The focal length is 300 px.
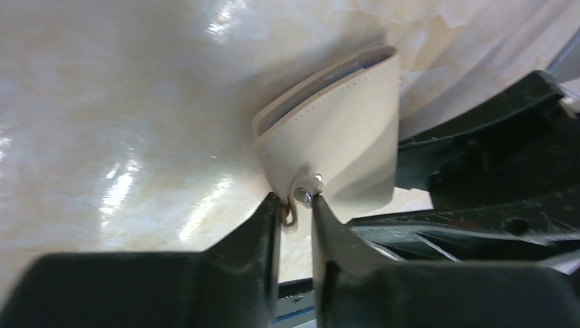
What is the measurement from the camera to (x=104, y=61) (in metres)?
0.086

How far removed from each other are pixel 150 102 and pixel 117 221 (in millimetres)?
66

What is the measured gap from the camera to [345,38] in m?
0.123

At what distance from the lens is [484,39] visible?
0.573ft

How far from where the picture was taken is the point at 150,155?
0.117 m

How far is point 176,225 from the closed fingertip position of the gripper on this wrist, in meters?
0.065

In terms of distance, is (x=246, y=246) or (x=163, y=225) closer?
(x=246, y=246)

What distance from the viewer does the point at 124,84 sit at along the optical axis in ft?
0.306

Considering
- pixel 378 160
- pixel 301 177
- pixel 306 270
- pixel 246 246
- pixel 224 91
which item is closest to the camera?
pixel 246 246

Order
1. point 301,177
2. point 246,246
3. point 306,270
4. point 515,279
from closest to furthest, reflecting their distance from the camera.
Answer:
point 515,279, point 246,246, point 301,177, point 306,270

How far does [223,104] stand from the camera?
0.384 feet

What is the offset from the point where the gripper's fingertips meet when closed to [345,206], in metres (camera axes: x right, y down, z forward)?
(0.030, 0.006, 0.026)

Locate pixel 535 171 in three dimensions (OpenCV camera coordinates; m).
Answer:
(0.127, 0.004, 0.154)

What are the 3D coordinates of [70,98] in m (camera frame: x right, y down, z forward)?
(-0.068, -0.020, 0.088)

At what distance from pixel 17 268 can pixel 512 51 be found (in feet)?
0.866

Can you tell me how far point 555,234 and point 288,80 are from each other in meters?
0.128

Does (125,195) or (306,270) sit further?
(306,270)

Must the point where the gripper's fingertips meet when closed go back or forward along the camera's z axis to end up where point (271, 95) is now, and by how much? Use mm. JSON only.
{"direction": "back", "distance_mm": 24}

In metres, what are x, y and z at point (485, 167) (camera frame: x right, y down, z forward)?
(0.117, 0.002, 0.180)

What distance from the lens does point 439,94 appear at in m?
0.195

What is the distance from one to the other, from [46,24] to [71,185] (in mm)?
60

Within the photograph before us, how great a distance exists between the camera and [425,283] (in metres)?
0.032

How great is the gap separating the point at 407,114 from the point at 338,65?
8.7cm

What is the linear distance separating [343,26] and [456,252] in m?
0.132

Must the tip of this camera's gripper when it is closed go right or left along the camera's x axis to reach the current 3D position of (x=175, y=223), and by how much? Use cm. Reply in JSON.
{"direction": "left", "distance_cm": 6.3}

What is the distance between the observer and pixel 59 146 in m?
0.097
